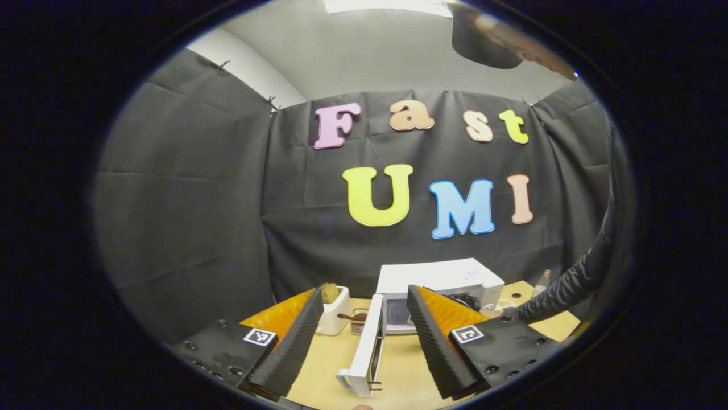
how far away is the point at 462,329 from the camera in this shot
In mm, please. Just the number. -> 64
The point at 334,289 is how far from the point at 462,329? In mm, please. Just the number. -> 698
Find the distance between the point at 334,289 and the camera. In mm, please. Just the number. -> 669
